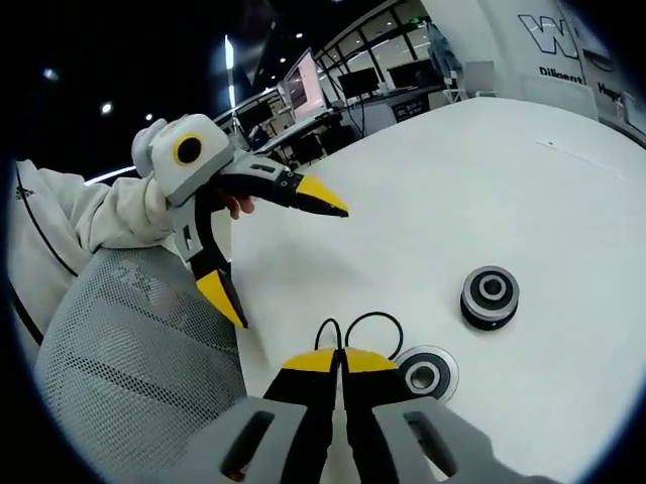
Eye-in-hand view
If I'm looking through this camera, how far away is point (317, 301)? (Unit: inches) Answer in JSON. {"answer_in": 7.6}
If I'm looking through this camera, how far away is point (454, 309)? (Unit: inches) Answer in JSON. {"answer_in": 5.2}
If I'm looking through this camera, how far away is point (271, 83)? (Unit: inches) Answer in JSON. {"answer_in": 147.5}
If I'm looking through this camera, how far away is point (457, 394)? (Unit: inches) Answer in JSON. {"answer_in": 3.5}
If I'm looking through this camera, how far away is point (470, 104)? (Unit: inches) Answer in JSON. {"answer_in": 22.0}
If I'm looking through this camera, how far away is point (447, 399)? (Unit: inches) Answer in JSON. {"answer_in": 3.3}
